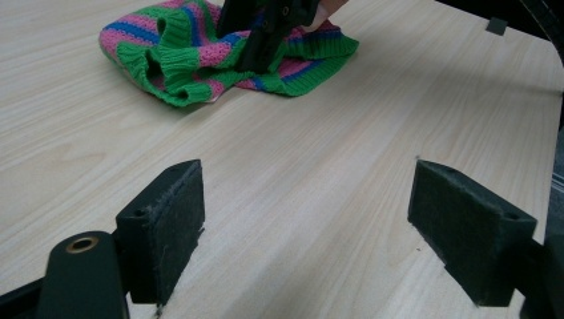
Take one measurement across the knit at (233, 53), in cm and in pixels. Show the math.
True span ≈ 20.4 cm
Edges: (105, 53), (351, 53)
Span in the image = 351 - 105 = 246 px
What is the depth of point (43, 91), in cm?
20.3
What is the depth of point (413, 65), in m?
0.280
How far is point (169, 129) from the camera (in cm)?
19.3
